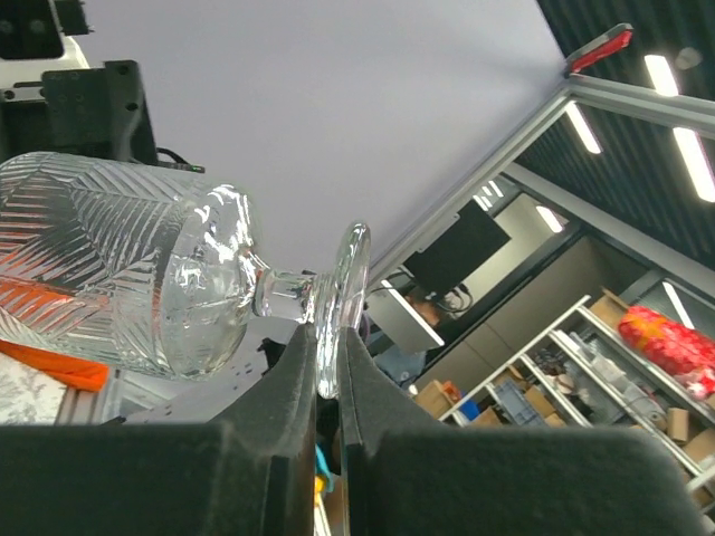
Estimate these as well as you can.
Prompt: Can you tell how far the surface at (272, 478) is from the camera? Use a full sentence.
Response: Looking through the camera, the surface at (272, 478) is about 0.05 m away.

Prompt: Give me the depth of the surface at (440, 208). Use a full sentence.
Response: From where the picture was taken, the surface at (440, 208) is about 0.87 m away.

Prompt: Which has more distance from the camera: the surface at (627, 56) or the surface at (697, 32)? Use a full sentence.
Response: In this photo, of the surface at (697, 32) and the surface at (627, 56), the more distant one is the surface at (627, 56).

Prompt: What's the camera's distance to the surface at (478, 360)? Use a full sentence.
Response: From where the picture was taken, the surface at (478, 360) is about 4.49 m away.

Prompt: Where along the depth axis is the surface at (301, 40), counting from the camera? Use a full sentence.
Response: The surface at (301, 40) has a depth from the camera of 0.69 m.

Prompt: What's the length of the vector from the surface at (478, 360) to the surface at (272, 478)? Use a full sentence.
Response: A straight line from the surface at (478, 360) to the surface at (272, 478) would be 4.66 m long.

Prompt: What depth does the camera see the surface at (687, 268) at? Use a full sentence.
Response: The depth of the surface at (687, 268) is 4.08 m.

